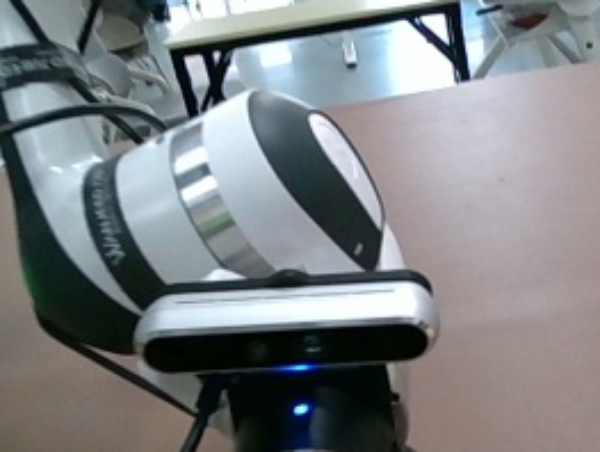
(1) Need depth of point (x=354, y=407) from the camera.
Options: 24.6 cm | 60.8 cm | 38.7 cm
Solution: 24.6 cm
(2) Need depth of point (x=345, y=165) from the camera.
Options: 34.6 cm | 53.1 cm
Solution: 34.6 cm
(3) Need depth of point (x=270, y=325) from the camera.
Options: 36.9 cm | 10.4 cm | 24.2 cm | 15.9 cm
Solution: 24.2 cm
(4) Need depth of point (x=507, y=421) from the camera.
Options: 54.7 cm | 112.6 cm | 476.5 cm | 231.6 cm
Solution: 54.7 cm
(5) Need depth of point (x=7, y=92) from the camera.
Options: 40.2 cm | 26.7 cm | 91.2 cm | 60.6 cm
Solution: 40.2 cm
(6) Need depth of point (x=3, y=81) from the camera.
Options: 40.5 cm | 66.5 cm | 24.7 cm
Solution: 40.5 cm
